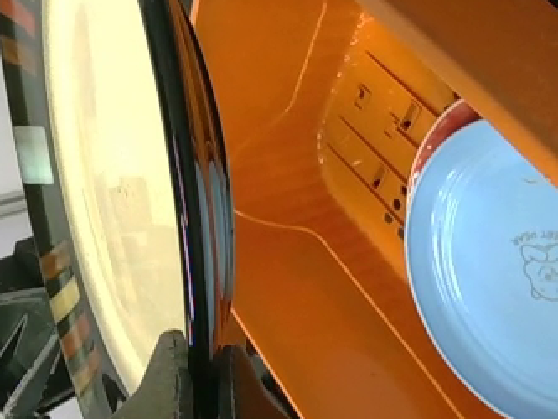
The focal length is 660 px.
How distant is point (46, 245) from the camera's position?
0.289m

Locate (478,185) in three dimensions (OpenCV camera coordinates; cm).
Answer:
(12.7, -1.5, 43.8)

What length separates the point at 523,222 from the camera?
42.2 centimetres

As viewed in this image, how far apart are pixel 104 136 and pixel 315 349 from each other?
0.324m

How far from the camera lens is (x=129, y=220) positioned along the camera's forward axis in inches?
8.27

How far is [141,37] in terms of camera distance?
6.79 inches

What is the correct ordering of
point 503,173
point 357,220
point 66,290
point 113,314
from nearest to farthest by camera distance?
1. point 113,314
2. point 66,290
3. point 503,173
4. point 357,220

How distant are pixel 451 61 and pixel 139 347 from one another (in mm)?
172

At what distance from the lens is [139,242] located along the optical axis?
207mm

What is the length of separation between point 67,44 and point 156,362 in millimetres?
139

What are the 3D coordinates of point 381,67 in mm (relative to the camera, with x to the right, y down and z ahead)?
(77, -108, 522)

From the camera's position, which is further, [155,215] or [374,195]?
[374,195]

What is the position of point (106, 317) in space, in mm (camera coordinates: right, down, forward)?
(-67, 42, 248)

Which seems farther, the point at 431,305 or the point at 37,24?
the point at 431,305

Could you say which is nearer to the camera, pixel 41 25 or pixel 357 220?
pixel 41 25

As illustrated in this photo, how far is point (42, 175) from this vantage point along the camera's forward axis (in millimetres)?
276

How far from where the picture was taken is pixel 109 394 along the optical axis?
253 millimetres

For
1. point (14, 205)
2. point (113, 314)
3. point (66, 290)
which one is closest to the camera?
point (113, 314)

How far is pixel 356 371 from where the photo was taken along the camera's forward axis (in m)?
0.492

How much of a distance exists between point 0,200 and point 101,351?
34.48 inches

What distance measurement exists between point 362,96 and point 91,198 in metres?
0.349

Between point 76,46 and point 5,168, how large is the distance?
855 mm

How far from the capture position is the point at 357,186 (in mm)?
579
